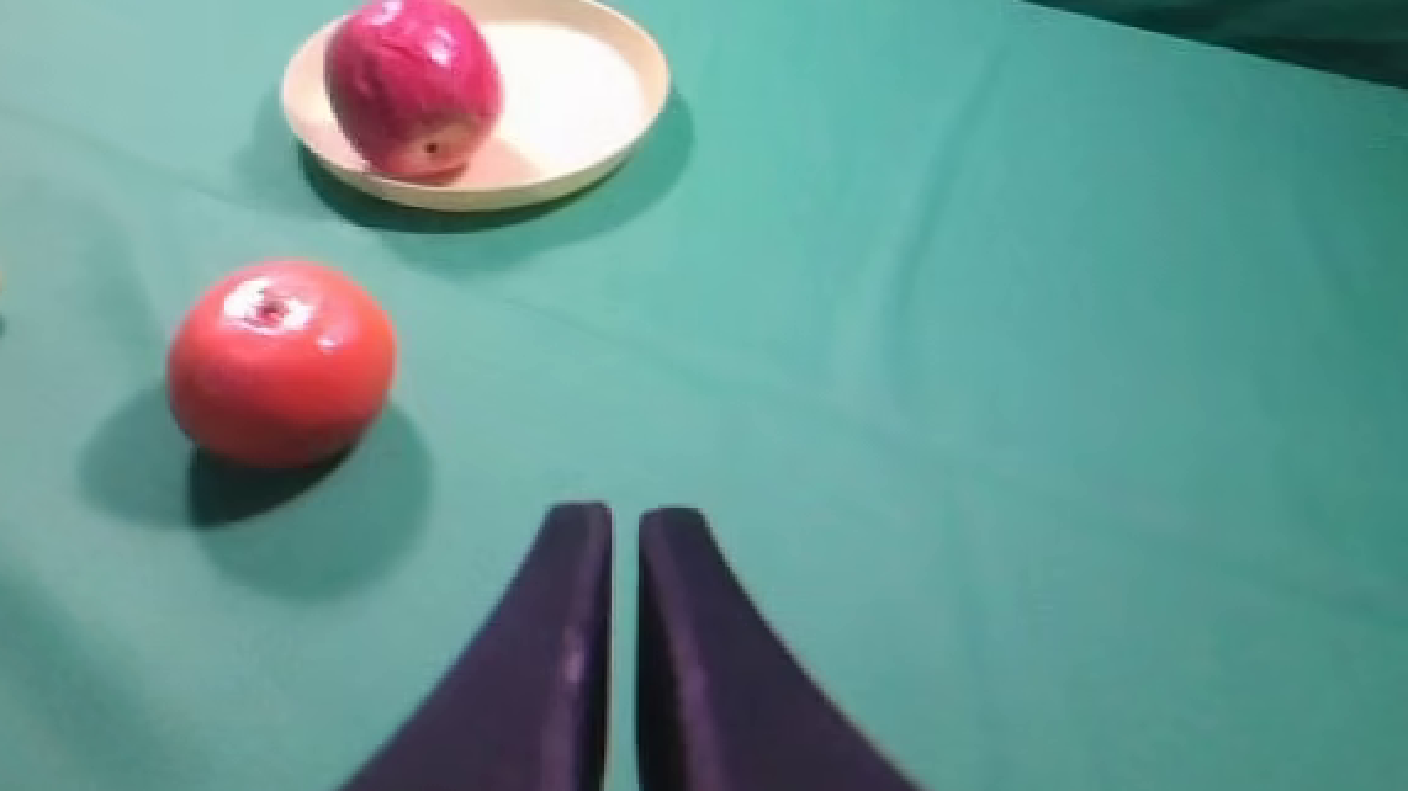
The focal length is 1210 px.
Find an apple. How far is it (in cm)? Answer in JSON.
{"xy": [282, 356], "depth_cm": 39.2}
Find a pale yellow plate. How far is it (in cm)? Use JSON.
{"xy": [583, 72], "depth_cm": 62.3}
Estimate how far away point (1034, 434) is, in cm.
44.8
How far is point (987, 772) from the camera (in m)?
0.351
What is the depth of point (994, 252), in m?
0.526
